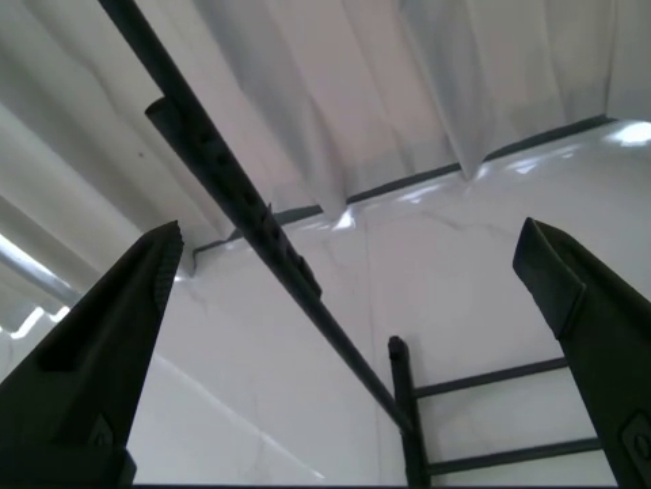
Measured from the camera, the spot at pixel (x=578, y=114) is 113.1 cm away.
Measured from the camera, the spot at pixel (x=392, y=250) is 115.2 cm away.
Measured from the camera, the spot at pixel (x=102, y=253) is 133.6 cm away.
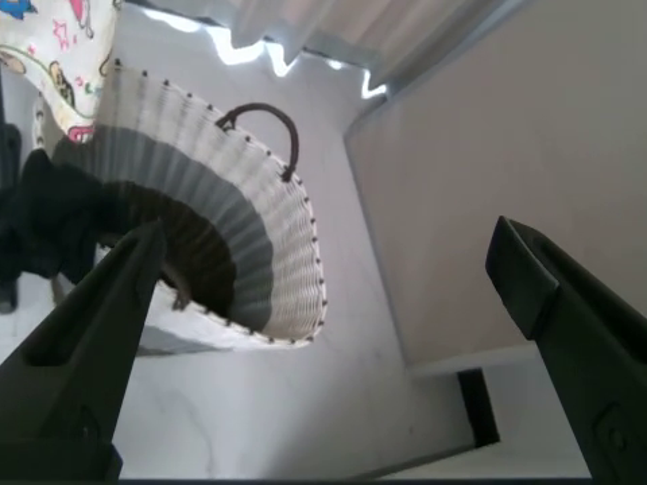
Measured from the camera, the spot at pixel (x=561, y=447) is 112.4 cm away.
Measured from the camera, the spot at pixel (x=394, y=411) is 122.0 cm away.
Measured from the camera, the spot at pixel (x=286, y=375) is 107.5 cm away.
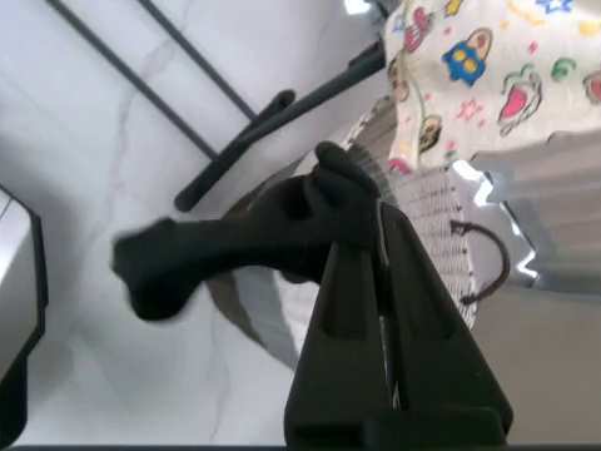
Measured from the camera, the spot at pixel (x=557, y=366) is 107.2 cm away.
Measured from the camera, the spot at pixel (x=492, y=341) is 124.9 cm away.
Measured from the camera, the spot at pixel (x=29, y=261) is 54.1 cm away.
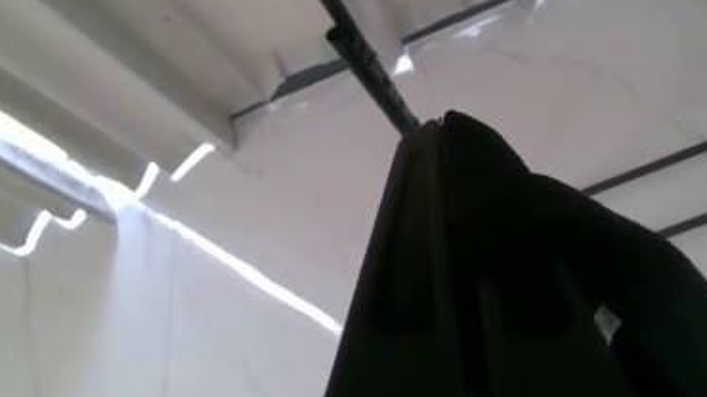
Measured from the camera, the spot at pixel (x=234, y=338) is 150.4 cm away.
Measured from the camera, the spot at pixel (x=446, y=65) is 158.6 cm away.
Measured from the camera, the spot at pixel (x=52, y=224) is 198.1 cm away.
